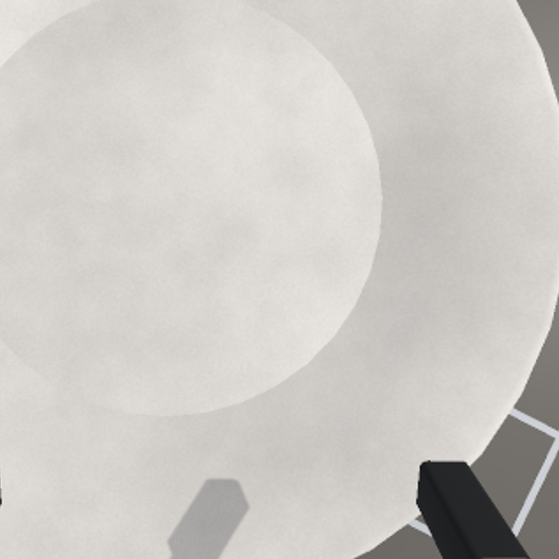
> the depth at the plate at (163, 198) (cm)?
Its depth is about 22.6 centimetres.
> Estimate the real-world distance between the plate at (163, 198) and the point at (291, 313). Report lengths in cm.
I'd say 5.8 centimetres.
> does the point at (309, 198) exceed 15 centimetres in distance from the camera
Yes
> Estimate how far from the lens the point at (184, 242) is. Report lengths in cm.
22.6 centimetres, roughly.
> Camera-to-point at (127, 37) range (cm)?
22.8 centimetres, roughly.
